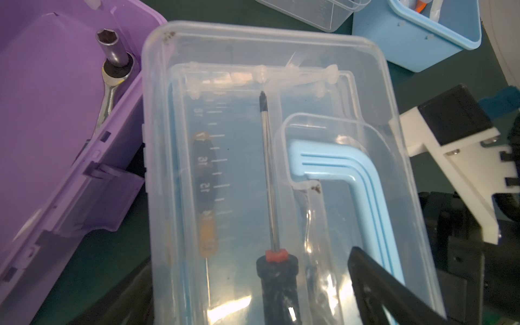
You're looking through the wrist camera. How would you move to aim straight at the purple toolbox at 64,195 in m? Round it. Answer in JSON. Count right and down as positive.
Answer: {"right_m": -0.11, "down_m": -0.02}
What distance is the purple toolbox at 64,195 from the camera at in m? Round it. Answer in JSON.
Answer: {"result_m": 0.11}
